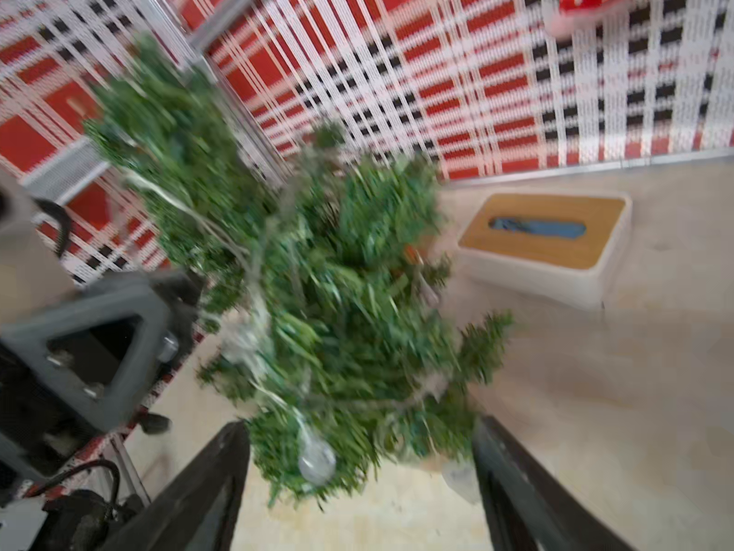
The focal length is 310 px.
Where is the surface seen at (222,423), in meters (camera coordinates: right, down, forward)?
(-0.256, 0.243, 0.537)

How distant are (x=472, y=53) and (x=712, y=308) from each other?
44.4cm

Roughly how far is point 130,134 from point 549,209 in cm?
44.4

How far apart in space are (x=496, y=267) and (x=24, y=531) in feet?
2.059

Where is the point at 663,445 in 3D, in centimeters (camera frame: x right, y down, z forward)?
(25.1, 13.5, 27.3)

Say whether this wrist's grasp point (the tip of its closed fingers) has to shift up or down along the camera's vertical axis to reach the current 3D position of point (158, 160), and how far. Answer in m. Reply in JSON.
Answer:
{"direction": "up", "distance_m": 0.104}

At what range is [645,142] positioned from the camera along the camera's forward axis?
0.489m

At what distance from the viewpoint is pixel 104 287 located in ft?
0.504

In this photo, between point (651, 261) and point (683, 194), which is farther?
point (683, 194)

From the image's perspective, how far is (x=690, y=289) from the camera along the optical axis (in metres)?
0.335

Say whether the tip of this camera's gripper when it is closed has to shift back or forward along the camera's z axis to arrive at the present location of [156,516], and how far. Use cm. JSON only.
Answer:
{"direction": "back", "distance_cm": 3.4}

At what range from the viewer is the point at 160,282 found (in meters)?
0.147

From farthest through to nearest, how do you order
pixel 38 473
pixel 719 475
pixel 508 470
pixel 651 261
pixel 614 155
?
pixel 614 155 → pixel 651 261 → pixel 719 475 → pixel 38 473 → pixel 508 470

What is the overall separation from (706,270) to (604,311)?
0.102 meters

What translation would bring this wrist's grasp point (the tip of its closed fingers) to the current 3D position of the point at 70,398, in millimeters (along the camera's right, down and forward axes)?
(-147, 8, 55)

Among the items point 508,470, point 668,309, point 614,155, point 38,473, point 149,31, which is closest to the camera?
point 508,470

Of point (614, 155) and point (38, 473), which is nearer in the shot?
point (38, 473)

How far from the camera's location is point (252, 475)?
444mm

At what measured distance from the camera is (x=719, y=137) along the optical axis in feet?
1.438

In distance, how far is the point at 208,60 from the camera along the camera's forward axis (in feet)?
2.432

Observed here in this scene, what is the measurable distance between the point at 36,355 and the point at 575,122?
0.682 metres

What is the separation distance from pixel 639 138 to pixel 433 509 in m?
0.576

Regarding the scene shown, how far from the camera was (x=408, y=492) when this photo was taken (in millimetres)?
340

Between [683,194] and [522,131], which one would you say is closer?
[683,194]

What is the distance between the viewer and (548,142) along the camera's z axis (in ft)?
1.835

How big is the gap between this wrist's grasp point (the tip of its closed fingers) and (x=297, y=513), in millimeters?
372

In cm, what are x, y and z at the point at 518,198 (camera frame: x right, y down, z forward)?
(21.6, -10.3, 44.9)
